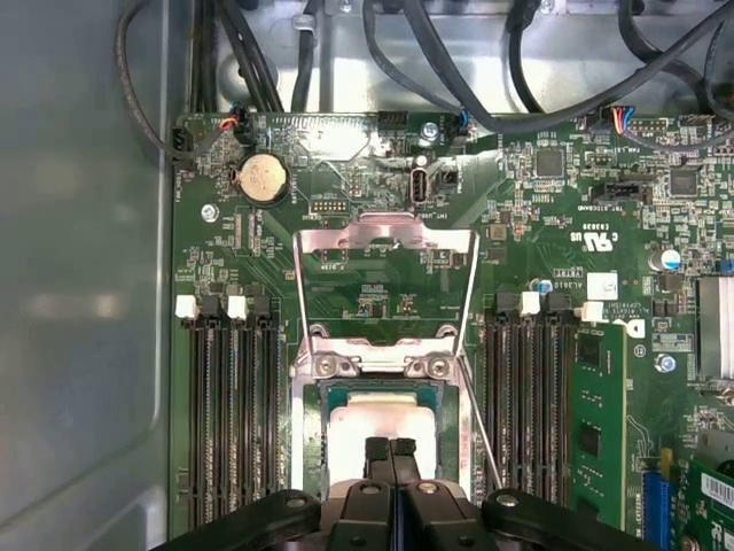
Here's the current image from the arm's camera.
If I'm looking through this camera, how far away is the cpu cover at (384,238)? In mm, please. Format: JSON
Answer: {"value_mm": 187}
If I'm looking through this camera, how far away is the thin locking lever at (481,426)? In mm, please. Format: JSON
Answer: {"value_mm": 190}
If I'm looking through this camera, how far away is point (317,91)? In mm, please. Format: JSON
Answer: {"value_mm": 212}
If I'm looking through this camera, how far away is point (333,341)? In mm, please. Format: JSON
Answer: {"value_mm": 189}
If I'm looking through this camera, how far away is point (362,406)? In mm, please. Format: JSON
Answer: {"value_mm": 185}
